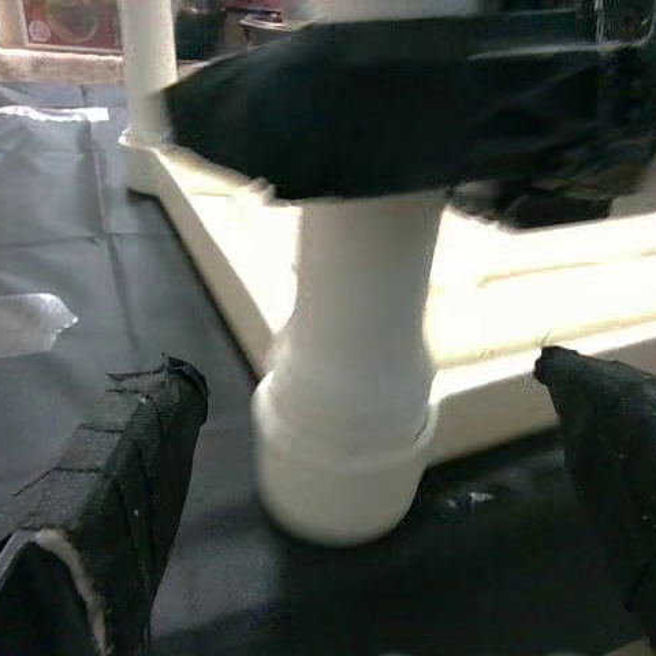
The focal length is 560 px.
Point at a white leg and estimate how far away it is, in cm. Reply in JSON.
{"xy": [342, 416], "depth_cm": 15.5}
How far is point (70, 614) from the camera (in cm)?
6.2
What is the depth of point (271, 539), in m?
0.175
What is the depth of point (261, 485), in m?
0.189
